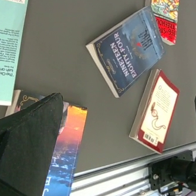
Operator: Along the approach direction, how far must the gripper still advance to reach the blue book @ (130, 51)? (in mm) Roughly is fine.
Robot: 315 millimetres
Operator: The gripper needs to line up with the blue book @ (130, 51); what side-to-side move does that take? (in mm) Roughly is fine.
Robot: 4 millimetres right
